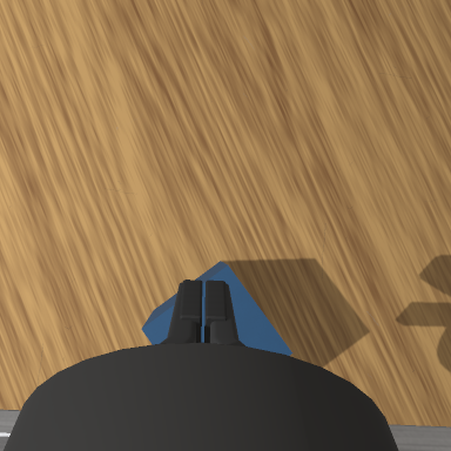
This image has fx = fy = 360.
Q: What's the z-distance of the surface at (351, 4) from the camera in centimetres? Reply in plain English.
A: Somewhere near 27.4 centimetres.
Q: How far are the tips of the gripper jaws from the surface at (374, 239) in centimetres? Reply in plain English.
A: Distance is 19.0 centimetres.
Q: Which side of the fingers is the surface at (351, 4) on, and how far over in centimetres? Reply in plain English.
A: 10.7 centimetres right or so.
